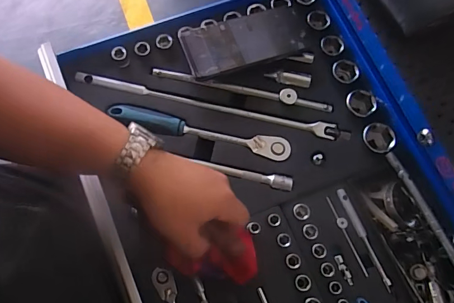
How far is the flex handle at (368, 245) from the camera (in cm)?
46.5
